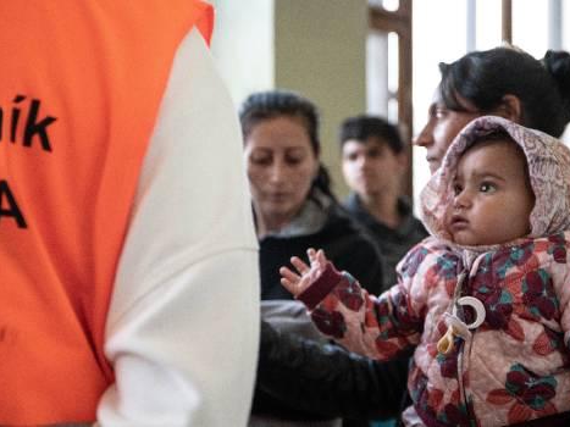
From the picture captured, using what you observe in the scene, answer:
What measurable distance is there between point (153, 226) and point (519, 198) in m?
0.80

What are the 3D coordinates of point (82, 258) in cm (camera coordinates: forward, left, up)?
(82, 20, -4)

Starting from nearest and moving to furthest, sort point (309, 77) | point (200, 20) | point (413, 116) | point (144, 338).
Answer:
point (144, 338), point (200, 20), point (309, 77), point (413, 116)

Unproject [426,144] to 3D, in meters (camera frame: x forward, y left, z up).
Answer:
(1.62, -0.28, 0.14)

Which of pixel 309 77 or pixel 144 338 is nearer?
pixel 144 338

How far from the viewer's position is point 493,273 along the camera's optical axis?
134 centimetres

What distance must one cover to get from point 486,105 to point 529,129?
21cm

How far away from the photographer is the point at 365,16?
4.81 m

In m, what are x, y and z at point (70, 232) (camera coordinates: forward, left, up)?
(0.81, 0.21, -0.02)

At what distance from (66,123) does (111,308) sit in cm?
19

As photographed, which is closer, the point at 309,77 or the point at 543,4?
the point at 309,77

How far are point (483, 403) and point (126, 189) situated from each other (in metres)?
0.76

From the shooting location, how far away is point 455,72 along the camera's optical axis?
1.63 m

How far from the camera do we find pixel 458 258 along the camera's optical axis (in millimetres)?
1431

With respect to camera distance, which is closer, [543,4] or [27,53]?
[27,53]

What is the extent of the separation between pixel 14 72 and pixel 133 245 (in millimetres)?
214

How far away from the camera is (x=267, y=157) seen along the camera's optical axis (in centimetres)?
224

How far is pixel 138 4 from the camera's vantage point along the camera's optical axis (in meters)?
0.87

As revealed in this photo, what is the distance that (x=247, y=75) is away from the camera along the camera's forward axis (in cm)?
442

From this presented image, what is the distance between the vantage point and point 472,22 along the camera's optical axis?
6.24 m

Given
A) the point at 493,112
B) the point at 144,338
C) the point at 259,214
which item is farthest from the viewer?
the point at 259,214

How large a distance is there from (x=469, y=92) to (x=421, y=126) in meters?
0.16

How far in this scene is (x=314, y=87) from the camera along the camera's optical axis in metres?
4.54
